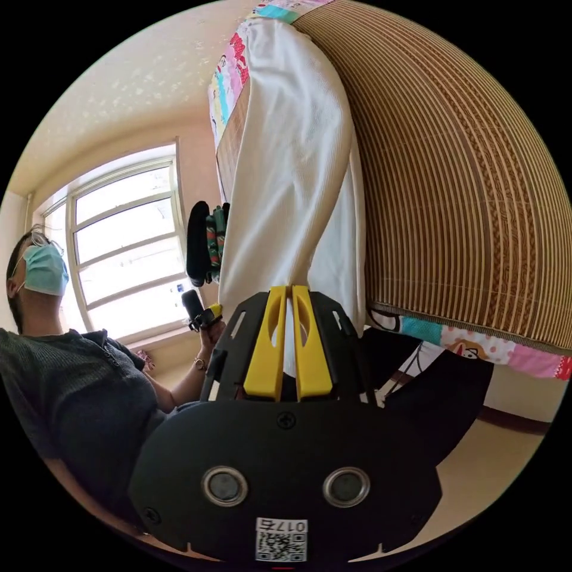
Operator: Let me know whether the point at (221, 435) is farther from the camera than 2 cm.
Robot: Yes.
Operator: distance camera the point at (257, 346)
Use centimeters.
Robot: 7.6
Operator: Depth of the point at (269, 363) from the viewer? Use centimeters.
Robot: 6.9
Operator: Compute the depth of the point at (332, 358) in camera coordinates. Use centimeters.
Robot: 7.0
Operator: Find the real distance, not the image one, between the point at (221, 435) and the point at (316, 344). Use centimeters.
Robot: 5.6
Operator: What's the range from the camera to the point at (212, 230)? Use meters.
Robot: 0.655
